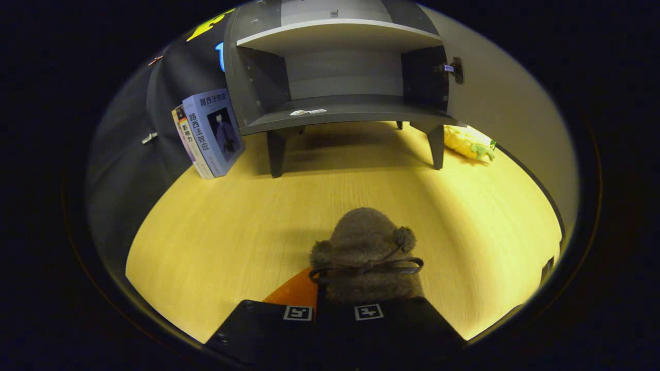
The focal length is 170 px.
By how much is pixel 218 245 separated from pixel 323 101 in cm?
39.7

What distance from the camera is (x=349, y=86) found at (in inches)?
16.48

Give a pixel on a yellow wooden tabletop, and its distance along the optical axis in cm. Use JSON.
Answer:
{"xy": [232, 221], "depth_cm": 25.1}

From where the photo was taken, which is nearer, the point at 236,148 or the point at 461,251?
the point at 461,251

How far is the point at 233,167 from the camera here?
40.4 centimetres

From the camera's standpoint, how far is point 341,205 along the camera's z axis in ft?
0.84

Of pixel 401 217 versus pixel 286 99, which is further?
pixel 286 99

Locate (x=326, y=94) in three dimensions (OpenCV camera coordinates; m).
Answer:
(-0.025, -0.346, 0.436)

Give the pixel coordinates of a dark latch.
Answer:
[457,69]

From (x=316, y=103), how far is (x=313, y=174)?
182mm

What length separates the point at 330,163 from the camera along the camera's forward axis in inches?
14.08

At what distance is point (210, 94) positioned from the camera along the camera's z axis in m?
0.25

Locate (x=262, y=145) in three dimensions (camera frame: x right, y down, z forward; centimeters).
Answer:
(-23.7, -17.6, 50.2)

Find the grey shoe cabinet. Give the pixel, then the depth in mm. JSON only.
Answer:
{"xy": [340, 111], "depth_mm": 235}

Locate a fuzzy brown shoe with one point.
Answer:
(367,252)

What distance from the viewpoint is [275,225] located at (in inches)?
9.35

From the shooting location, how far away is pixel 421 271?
0.510 ft

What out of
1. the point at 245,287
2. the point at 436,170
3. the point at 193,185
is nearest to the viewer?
the point at 245,287

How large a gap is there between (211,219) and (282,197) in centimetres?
15.7

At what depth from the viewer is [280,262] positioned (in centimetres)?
18.9

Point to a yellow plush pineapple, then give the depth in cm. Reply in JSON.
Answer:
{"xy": [468, 143], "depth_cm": 29.1}

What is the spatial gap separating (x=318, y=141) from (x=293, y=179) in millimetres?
191
